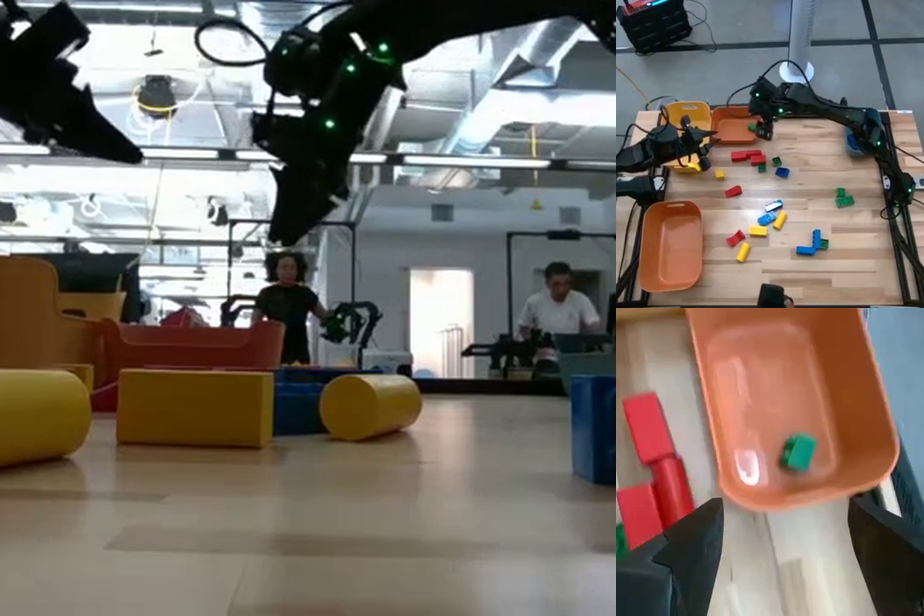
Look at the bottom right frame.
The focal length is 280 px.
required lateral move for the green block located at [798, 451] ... Right.
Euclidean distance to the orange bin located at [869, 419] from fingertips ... 0.169 metres.
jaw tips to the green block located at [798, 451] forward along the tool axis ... 0.147 metres.
